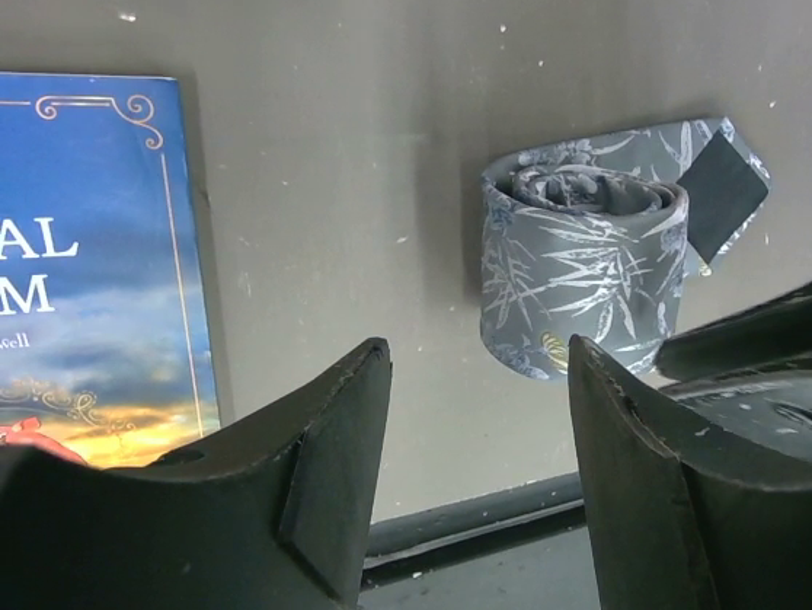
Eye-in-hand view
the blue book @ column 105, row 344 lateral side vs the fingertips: left
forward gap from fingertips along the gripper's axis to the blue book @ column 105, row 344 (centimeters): 3
